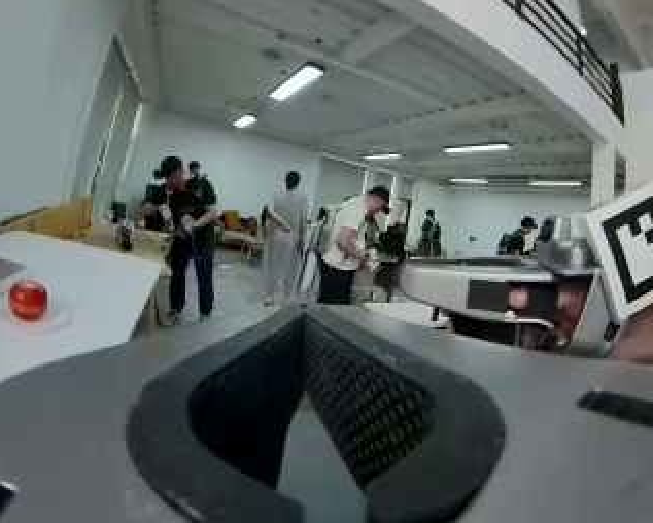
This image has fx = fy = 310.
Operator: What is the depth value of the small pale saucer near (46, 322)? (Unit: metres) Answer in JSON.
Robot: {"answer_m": 0.504}
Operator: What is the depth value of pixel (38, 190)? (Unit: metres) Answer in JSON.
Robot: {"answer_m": 1.314}
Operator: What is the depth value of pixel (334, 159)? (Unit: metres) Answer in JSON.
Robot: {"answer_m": 4.846}
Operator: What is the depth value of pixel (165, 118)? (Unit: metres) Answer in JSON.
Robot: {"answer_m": 4.439}
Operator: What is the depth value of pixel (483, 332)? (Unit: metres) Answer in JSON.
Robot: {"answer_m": 0.224}
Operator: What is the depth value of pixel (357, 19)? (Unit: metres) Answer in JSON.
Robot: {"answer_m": 1.975}
